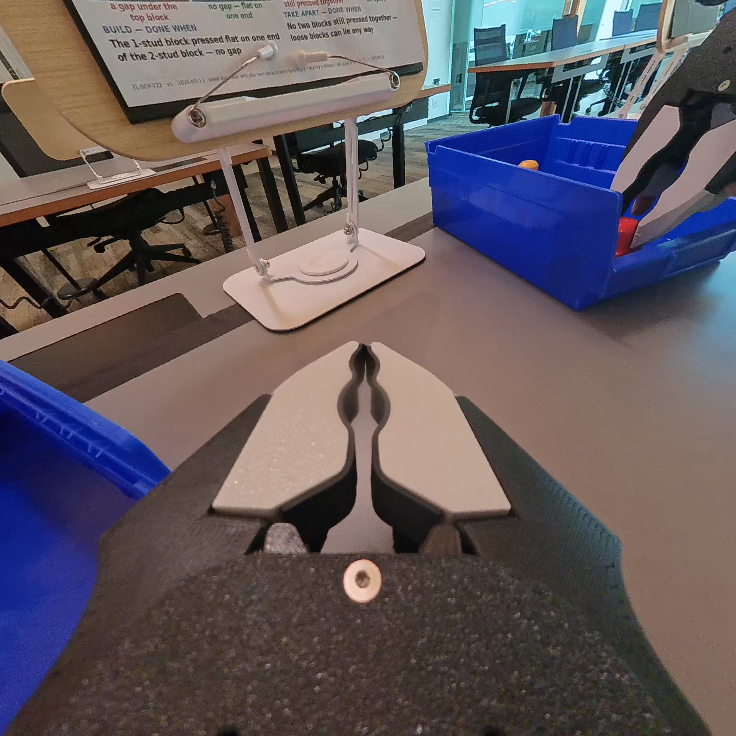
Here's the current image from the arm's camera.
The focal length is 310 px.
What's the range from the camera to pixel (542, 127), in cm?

43.4 centimetres.

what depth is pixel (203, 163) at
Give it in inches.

49.3 inches.

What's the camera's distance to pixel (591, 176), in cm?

40.9 centimetres.

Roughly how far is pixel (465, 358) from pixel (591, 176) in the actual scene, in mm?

361 millimetres.

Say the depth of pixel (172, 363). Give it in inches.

11.6 inches.

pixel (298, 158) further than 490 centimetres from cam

No.

